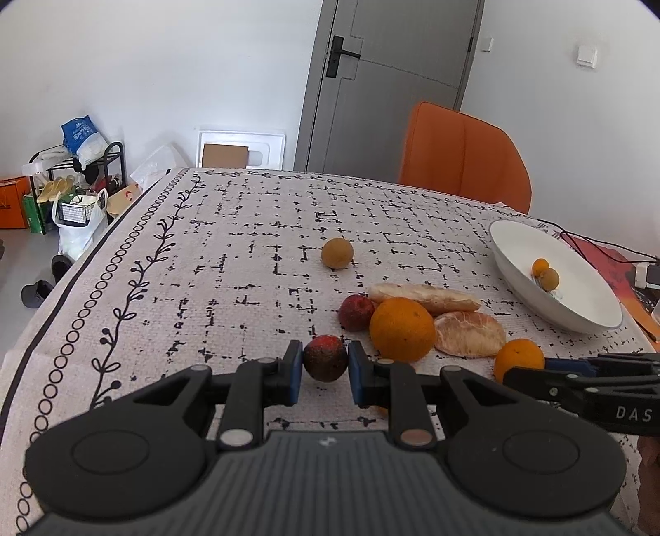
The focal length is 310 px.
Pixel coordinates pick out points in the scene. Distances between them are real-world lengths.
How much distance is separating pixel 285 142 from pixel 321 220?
137.2cm

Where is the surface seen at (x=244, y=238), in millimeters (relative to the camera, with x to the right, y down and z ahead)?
(-76, -33, 273)

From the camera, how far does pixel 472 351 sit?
201mm

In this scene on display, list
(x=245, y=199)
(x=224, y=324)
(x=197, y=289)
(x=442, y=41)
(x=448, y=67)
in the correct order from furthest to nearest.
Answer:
(x=448, y=67) → (x=442, y=41) → (x=245, y=199) → (x=197, y=289) → (x=224, y=324)

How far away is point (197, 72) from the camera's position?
1210 millimetres

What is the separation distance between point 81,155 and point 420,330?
5.694 feet

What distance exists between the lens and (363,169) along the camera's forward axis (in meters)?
1.664

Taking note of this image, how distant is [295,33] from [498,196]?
1.239 m

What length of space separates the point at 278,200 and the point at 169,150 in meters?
1.311

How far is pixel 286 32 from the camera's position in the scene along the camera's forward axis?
116.3cm

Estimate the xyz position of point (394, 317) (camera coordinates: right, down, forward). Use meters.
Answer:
(0.040, 0.025, 0.178)

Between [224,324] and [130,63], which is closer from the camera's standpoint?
[224,324]

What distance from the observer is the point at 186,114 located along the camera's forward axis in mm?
1333

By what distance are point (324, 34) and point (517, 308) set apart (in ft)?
5.095

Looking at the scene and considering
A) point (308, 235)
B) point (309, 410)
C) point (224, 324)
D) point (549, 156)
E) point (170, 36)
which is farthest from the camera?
point (170, 36)

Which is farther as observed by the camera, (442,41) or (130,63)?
(442,41)

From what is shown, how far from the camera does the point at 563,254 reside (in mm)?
339

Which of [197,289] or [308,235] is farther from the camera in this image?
[308,235]

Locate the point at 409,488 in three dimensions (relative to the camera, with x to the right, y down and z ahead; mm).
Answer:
(15, 38, 44)

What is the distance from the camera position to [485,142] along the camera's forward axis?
749 mm

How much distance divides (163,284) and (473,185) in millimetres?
840

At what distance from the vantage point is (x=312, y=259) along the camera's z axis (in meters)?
0.263

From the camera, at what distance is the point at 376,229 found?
0.329 metres
